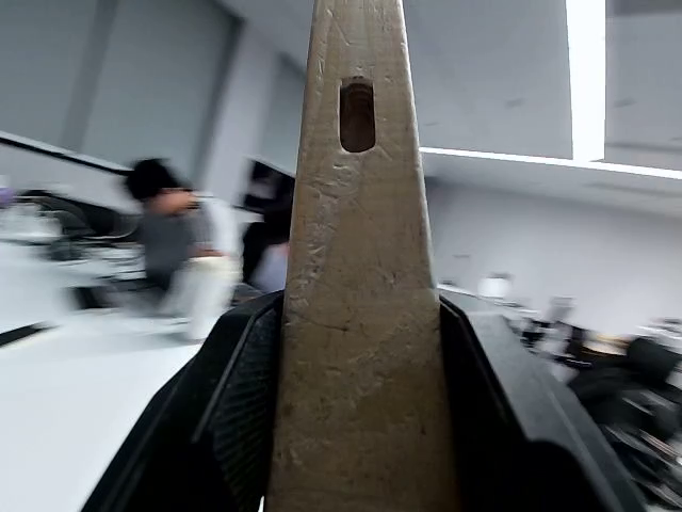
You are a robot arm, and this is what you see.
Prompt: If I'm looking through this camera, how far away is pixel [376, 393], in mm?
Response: Roughly 72mm.

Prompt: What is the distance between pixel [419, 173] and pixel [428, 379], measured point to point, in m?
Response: Roughly 0.05m.

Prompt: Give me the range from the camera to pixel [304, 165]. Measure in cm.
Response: Roughly 9cm.

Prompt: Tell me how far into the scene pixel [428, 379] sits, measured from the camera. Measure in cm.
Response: Roughly 7cm.

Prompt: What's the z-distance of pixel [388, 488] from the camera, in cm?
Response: Roughly 7cm.

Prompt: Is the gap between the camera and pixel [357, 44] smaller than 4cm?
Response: Nope.

